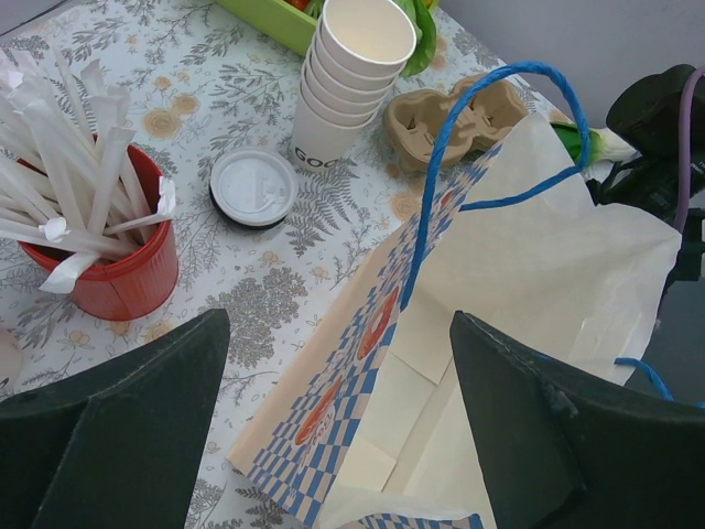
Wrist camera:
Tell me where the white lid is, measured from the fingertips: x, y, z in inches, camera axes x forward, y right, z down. (12.9, -3.9, -4.6)
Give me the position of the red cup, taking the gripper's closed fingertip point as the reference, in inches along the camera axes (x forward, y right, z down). (7.4, -6.8, 0.0)
